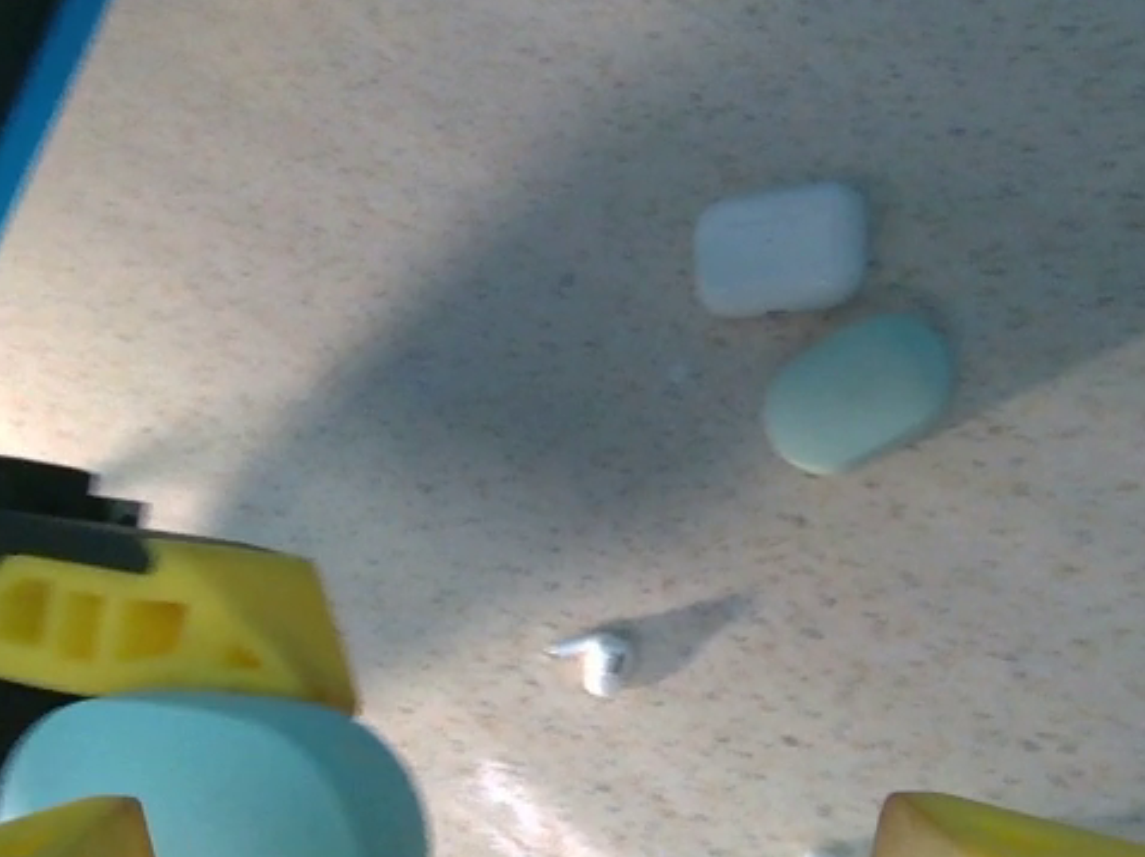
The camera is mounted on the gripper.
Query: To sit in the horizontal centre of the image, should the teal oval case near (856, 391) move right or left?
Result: left
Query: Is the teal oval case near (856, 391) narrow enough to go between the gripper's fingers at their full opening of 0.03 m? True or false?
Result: false
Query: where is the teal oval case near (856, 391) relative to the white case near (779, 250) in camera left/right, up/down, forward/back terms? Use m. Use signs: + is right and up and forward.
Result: (+0.017, -0.051, -0.025)
